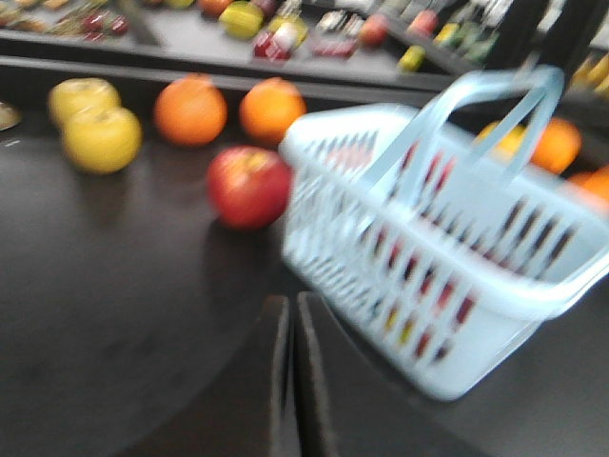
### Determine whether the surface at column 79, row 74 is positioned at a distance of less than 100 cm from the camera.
Yes

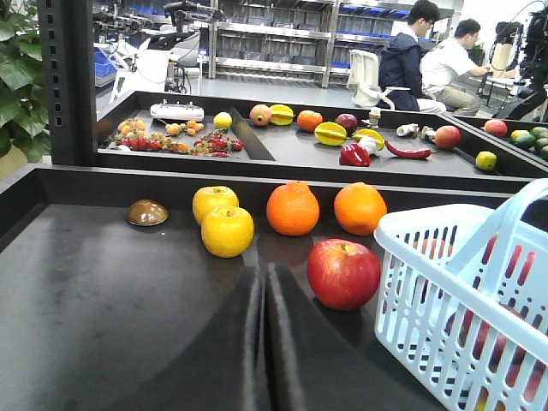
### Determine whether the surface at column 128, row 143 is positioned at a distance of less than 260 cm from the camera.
Yes

